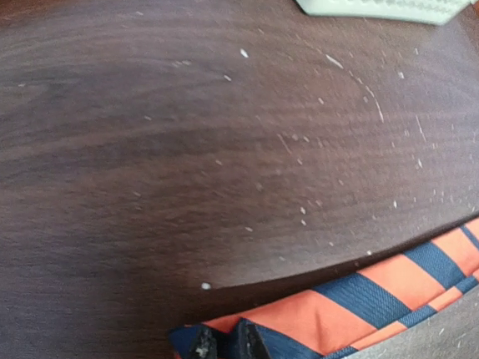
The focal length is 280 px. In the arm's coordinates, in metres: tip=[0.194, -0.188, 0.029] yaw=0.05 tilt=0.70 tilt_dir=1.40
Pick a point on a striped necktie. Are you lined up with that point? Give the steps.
Striped necktie: at (311, 328)
Spot straight below the gripper: (218, 322)
Offset right in the image ≈ 0.043 m
Offset up in the image ≈ -0.005 m
Image right, in the arm's axes = (cos(yaw), sin(yaw)) = (cos(0.05), sin(0.05)) = (0.999, 0.050)
Image up, in the arm's axes = (-sin(yaw), cos(yaw)) = (-0.050, 0.999)
Move = offset right × image right + offset up × image up = 0.043 × (0.999, 0.050) + (-0.005) × (-0.050, 0.999) = (0.043, -0.003) m
Target = tip + move = (0.194, -0.188) + (0.043, -0.003) = (0.237, -0.191) m
Distance to move = √(0.043² + (-0.003)²) = 0.043 m
Lined up (within 0.02 m)? 0.043 ≥ 0.02, so no
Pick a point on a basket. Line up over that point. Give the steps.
Basket: at (415, 2)
Spot straight below the gripper: (218, 322)
Offset right in the image ≈ 0.156 m
Offset up in the image ≈ 0.216 m
Image right, in the arm's axes = (cos(yaw), sin(yaw)) = (cos(0.05), sin(0.05)) = (0.999, 0.050)
Image up, in the arm's axes = (-sin(yaw), cos(yaw)) = (-0.050, 0.999)
Move = offset right × image right + offset up × image up = 0.156 × (0.999, 0.050) + 0.216 × (-0.050, 0.999) = (0.145, 0.224) m
Target = tip + move = (0.194, -0.188) + (0.145, 0.224) = (0.339, 0.036) m
Distance to move = √(0.145² + 0.224²) = 0.267 m
Lined up before the move (within 0.02 m)? 0.267 ≥ 0.02, so no
